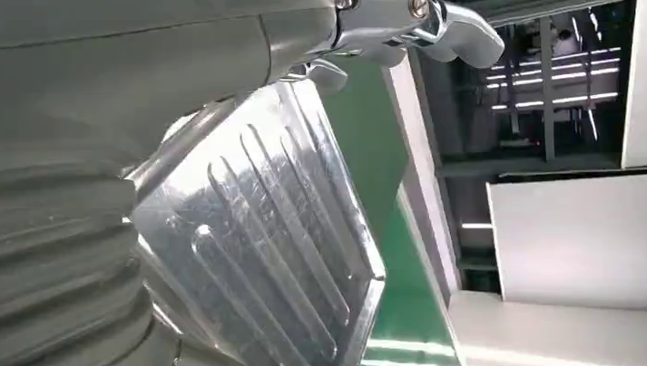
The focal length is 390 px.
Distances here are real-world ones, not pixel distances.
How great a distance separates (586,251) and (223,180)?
2.607 metres

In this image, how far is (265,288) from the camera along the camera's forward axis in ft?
0.927

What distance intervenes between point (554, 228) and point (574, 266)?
286mm

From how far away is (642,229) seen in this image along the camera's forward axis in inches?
79.93

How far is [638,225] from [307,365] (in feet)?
8.091

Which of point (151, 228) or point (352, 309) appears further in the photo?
point (352, 309)

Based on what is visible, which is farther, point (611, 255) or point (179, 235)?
point (611, 255)

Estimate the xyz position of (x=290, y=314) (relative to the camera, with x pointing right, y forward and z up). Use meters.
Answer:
(-0.025, 0.308, -0.104)

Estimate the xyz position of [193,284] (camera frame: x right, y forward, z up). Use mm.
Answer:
(-72, 224, -57)

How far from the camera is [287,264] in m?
0.309

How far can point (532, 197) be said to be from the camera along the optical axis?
2.258 m

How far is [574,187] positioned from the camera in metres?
2.121

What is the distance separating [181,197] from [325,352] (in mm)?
207

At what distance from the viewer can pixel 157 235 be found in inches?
8.05

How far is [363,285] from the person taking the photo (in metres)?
0.412

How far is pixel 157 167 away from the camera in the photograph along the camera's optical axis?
8.14 inches

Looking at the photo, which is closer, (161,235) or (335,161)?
(161,235)

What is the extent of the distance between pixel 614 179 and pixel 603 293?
0.771m

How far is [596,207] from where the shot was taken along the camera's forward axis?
2.106 m

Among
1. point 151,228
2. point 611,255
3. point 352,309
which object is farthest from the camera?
point 611,255

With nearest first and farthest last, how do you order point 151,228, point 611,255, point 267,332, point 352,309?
point 151,228, point 267,332, point 352,309, point 611,255

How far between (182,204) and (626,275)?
2.763 meters

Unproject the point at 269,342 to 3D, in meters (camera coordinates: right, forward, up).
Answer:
(-0.039, 0.284, -0.116)
